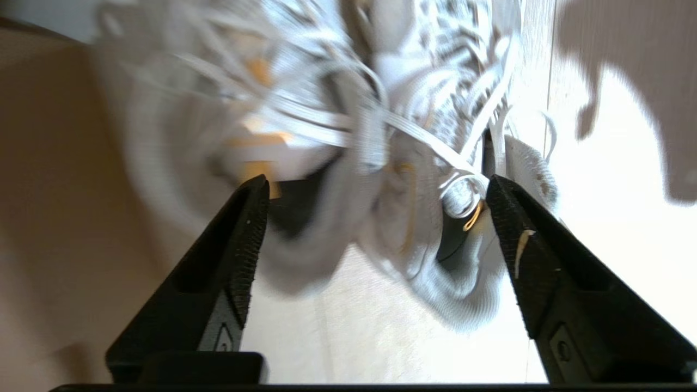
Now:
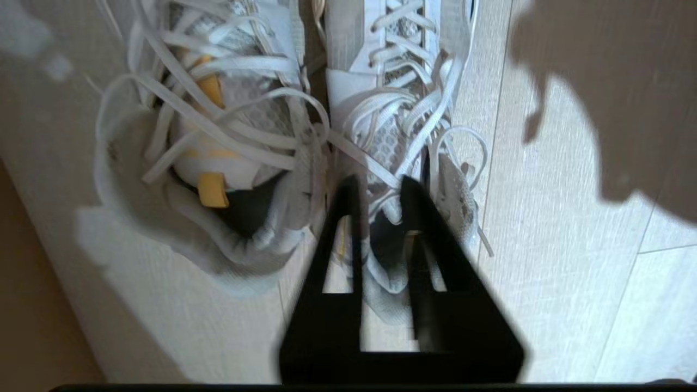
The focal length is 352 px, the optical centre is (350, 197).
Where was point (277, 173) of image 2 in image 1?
[330, 158]
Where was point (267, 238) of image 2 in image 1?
[319, 230]
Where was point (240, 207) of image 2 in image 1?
[290, 196]
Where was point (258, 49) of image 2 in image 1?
[309, 27]
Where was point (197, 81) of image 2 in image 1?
[247, 62]
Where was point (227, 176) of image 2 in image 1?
[277, 161]
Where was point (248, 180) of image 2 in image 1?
[299, 165]
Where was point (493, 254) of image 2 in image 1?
hidden
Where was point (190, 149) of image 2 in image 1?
[239, 134]
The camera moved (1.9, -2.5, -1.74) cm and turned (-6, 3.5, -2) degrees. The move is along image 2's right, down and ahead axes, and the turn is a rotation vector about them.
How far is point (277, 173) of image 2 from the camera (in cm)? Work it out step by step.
In image 1: (330, 158)
Lens distortion: small
With the camera's turn undone = (330, 158) rotated by (6, -3.5, 2) degrees = (310, 119)
Disparity in y = 119 - 173 = -54 px
Pixels from centre = 119 - 197 = -78 px
Depth = (focal length × move down - pixels from centre × move ahead) / disparity = (352 × (-2.5) - (-78) × (-1.74)) / (-54) = (-880 - 135.72) / (-54) = -1015.72 / (-54) = 18.8 cm
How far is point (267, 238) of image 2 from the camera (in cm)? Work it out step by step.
In image 1: (319, 230)
Lens distortion: small
With the camera's turn undone = (319, 230) rotated by (6, -3.5, 2) degrees = (297, 192)
Disparity in y = 192 - 238 = -46 px
Pixels from centre = 192 - 197 = -5 px
Depth = (focal length × move down - pixels from centre × move ahead) / disparity = (352 × (-2.5) - (-5) × (-1.74)) / (-46) = (-880 - 8.7) / (-46) = -888.7 / (-46) = 19.3 cm
